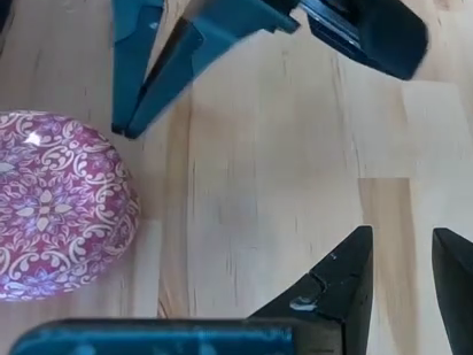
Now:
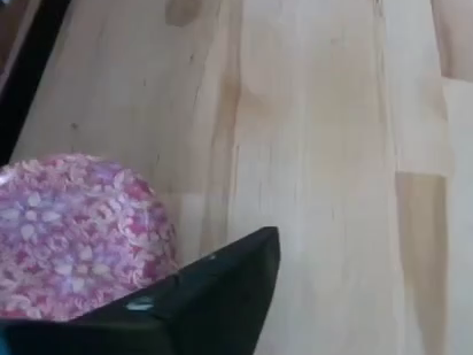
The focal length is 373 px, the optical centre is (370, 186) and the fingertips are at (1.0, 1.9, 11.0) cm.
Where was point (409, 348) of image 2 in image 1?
out of view
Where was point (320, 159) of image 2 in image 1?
[280, 171]
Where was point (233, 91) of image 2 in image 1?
[185, 112]
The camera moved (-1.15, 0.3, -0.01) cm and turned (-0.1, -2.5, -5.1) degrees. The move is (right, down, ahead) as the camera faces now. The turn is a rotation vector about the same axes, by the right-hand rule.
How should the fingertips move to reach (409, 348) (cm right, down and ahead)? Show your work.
In image 1: out of view, so can't triangulate
Depth by eye ≈ 17.4 cm
Right of the camera = (x - centre x) × depth / focal length = (409 - 370) × 17.4 / 373 = 1.8 cm
Down from the camera = (y - centre y) × depth / focal length = (348 - 186) × 17.4 / 373 = 7.6 cm
From the fingertips = (right, down, depth) - fingertips = (1.8, 7.6, 17.4) - (1.0, 1.9, 11.0) = (0.8, 5.7, 6.4) cm
Would closing now pinch that exact spot? no
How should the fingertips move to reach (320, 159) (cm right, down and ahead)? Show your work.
In image 1: (280, 171)
Lens distortion: small
With the camera's turn undone = (280, 171) rotated by (0.1, 2.5, 5.1) degrees = (299, 163)
Shift in x = 299 - 320 = -21 px
Pixels from centre = 299 - 370 = -71 px
Depth = (focal length × move right - pixels from centre × move ahead) / shift = (373 × (-1.15) - (-71) × (-0.01)) / (-21) = (-428.95 - 0.71) / (-21) = -429.66 / (-21) = 20.5 cm
Right of the camera = (x - centre x) × depth / focal length = (320 - 370) × 20.5 / 373 = -2.7 cm
Down from the camera = (y - centre y) × depth / focal length = (159 - 186) × 20.5 / 373 = -1.5 cm
From the fingertips = (right, down, depth) - fingertips = (-2.7, -1.5, 20.5) - (1.0, 1.9, 11.0) = (-3.7, -3.4, 9.5) cm
Would closing now pinch that exact spot? no
